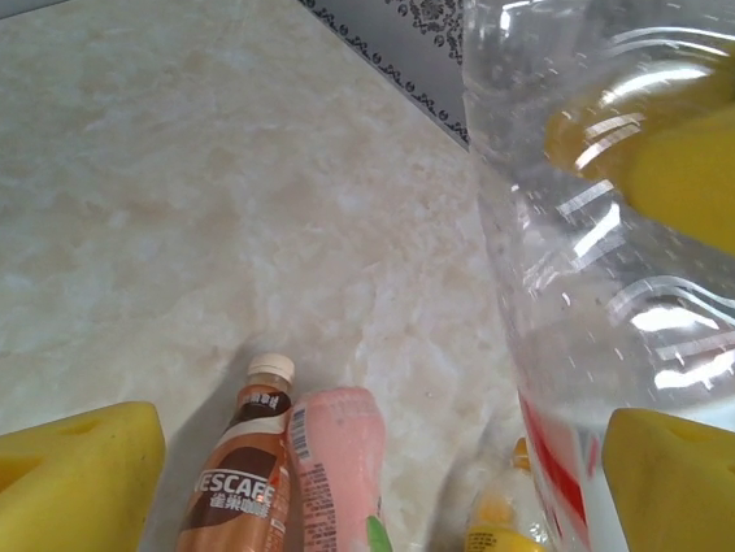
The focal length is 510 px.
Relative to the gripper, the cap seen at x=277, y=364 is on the left.
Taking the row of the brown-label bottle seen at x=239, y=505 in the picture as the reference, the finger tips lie above it.
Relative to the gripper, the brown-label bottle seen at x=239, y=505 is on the left.
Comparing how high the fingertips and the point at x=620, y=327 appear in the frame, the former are lower.
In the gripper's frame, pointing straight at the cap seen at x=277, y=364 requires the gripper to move down.
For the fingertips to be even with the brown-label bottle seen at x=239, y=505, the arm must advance 11.9 cm.
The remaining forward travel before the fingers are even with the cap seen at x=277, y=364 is 21.6 cm.
